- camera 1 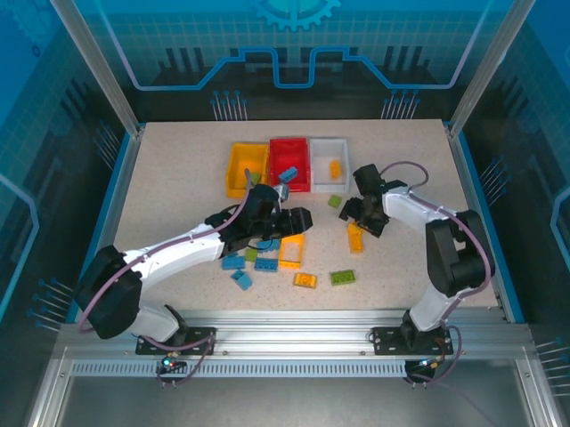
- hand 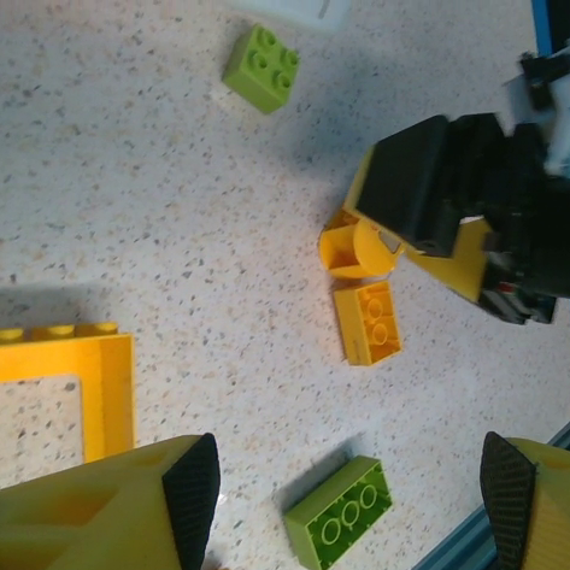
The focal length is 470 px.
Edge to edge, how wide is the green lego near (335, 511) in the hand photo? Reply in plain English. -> Somewhere near 3.9 centimeters.
